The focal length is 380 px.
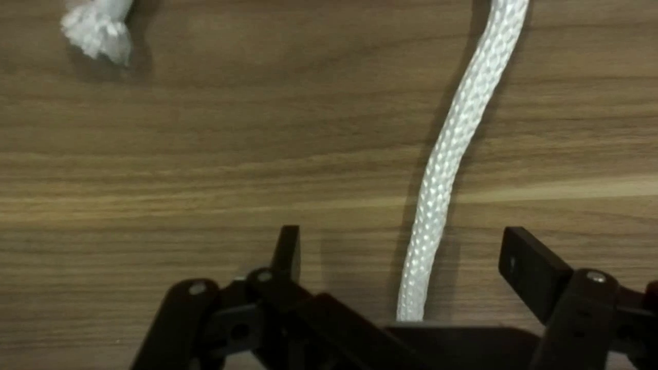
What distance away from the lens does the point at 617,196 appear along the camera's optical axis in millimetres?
182

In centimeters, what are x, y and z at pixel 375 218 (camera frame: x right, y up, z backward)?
(2.2, -1.5, -18.4)

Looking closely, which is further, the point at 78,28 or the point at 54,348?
the point at 54,348

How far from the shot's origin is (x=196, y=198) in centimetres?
17.9

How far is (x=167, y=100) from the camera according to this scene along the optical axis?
16.4cm

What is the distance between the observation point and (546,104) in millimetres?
168

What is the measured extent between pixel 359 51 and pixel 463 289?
13.1 centimetres

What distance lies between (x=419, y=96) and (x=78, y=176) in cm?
16.0

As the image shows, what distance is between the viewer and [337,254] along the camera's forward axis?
0.624ft

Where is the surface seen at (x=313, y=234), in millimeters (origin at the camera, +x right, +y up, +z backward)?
(-8, -23, -187)

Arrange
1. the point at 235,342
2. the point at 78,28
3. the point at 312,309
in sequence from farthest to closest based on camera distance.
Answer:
the point at 78,28 → the point at 235,342 → the point at 312,309

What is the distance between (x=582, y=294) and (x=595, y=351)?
2.7 centimetres

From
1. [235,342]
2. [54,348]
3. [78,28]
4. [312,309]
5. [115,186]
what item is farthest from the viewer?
[54,348]

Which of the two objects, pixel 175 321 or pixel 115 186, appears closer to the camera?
pixel 175 321

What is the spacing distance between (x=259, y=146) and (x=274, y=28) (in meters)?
0.051

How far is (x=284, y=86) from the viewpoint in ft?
0.536

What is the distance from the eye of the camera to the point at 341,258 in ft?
0.627

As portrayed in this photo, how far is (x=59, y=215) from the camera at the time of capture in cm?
18.1

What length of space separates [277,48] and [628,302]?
15.1 cm

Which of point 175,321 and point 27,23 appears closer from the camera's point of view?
point 175,321

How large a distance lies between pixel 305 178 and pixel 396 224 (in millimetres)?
50

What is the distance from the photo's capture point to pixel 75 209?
180 millimetres

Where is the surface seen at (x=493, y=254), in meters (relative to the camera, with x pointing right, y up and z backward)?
(0.083, -0.034, -0.191)
